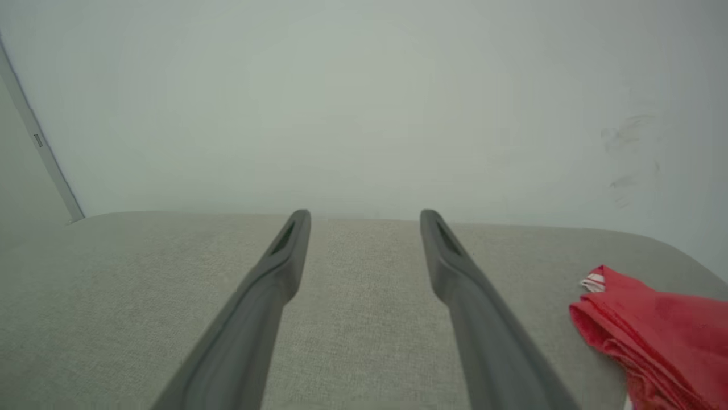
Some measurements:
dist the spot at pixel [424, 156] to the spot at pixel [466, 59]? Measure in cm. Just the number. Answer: 18.7
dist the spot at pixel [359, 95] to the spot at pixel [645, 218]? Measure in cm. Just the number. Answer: 61.1
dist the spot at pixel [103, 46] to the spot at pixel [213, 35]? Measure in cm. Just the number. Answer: 31.9
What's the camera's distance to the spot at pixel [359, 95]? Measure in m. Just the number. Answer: 0.552
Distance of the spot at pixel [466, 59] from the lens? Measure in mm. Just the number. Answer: 489
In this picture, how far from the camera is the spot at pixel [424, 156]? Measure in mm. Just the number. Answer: 570
